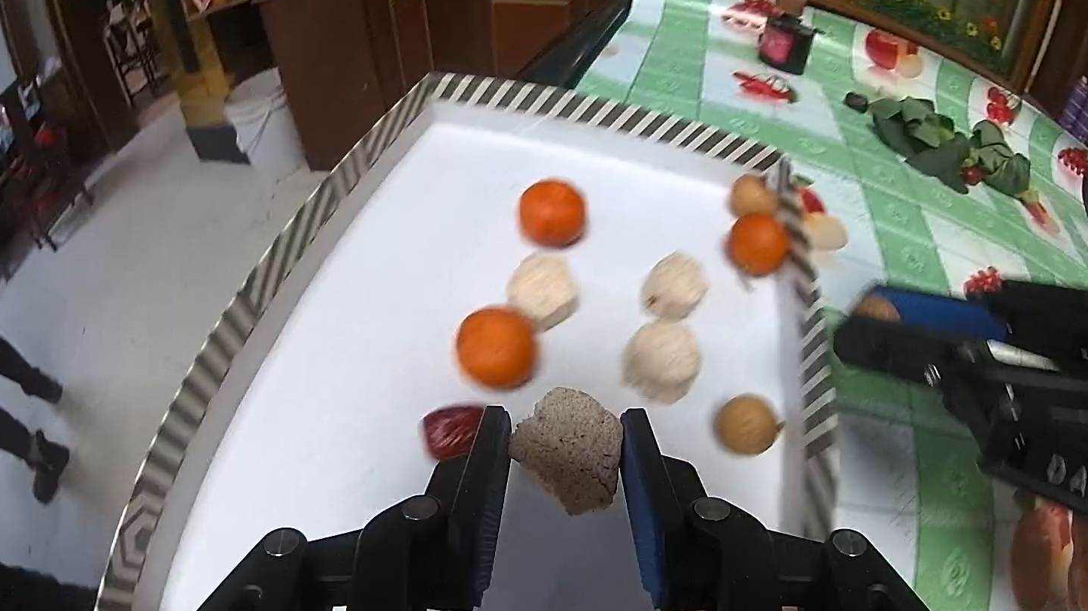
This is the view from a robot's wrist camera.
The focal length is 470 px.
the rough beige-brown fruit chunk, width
3.0 centimeters
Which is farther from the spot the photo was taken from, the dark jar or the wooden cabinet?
the wooden cabinet
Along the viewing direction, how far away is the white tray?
21.0 centimeters
